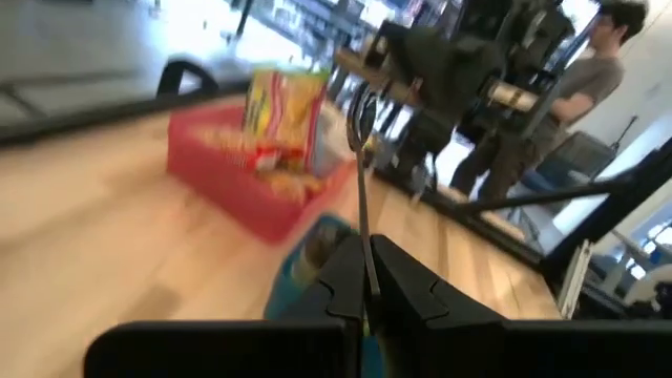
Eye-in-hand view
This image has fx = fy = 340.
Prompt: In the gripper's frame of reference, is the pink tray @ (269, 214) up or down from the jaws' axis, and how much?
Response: down: 9.0cm

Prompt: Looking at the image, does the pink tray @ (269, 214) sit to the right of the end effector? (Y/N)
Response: N

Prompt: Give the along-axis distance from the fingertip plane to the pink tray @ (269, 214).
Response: 23.5cm

